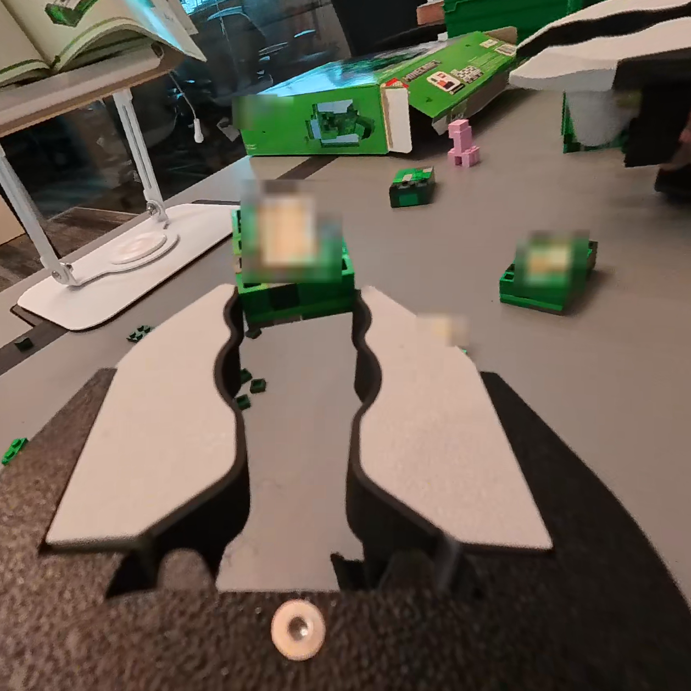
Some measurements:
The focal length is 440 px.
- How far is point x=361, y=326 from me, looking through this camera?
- The camera is 11.4cm from point x=361, y=326.
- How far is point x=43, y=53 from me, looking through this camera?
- The camera is 30.1cm from point x=43, y=53.
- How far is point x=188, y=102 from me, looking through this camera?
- The camera is 293.9cm from point x=188, y=102.
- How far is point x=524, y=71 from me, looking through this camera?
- The camera is 26.4cm from point x=524, y=71.
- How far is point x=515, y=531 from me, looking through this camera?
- The camera is 6.9cm from point x=515, y=531.
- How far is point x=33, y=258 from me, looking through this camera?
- The camera is 262.0cm from point x=33, y=258.
